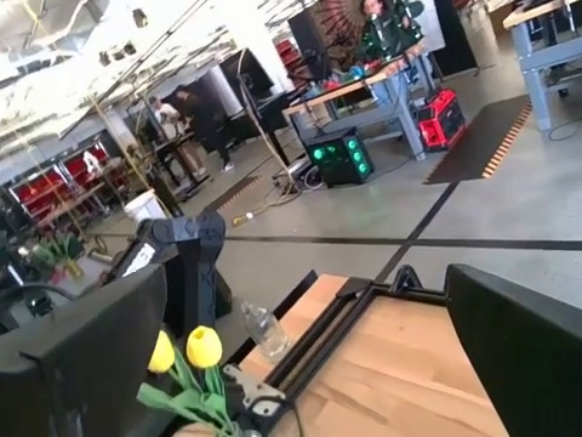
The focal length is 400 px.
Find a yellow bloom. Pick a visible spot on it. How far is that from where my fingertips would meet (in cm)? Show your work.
Where the fingertips would meet: at (308, 283), depth: about 10.9 cm
Yellow bloom: at (203, 346), depth: about 55.8 cm
Ahead = object depth - fingertip depth = 55.8 - 10.9 = 44.9 cm
Right of the fingertips: about -10.5 cm
Down from the fingertips: about 16.6 cm
Straight-line distance = sqrt(ahead^2 + right^2 + down^2) = sqrt(44.9^2 + (-10.5)^2 + 16.6^2) = 49.0 cm
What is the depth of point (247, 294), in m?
2.981
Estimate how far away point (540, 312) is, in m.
0.076
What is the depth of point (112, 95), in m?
5.108
